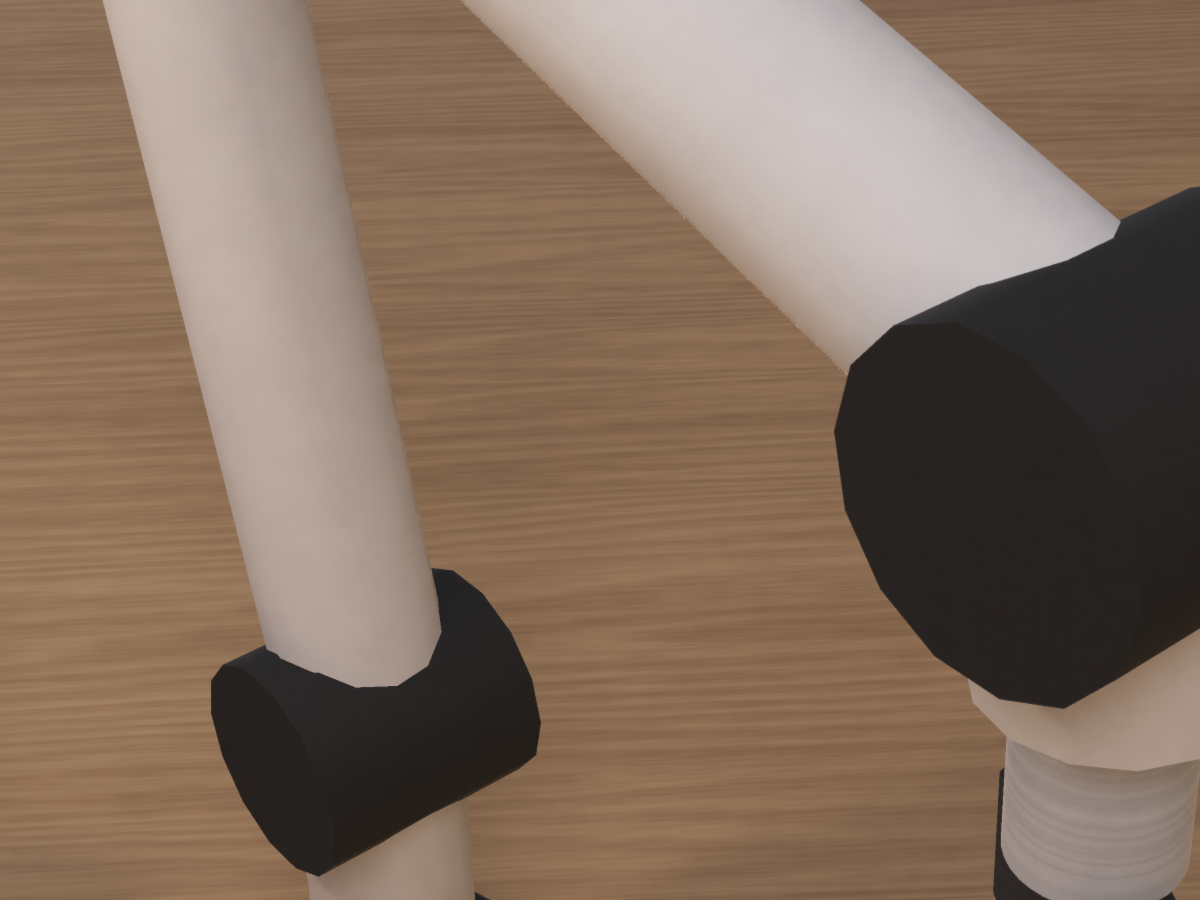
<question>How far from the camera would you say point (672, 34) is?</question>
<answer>57.7cm.</answer>
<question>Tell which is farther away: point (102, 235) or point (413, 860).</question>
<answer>Point (102, 235).</answer>
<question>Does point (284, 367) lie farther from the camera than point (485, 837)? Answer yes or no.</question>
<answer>No.</answer>
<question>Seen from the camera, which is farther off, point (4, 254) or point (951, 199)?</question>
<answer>Point (4, 254).</answer>
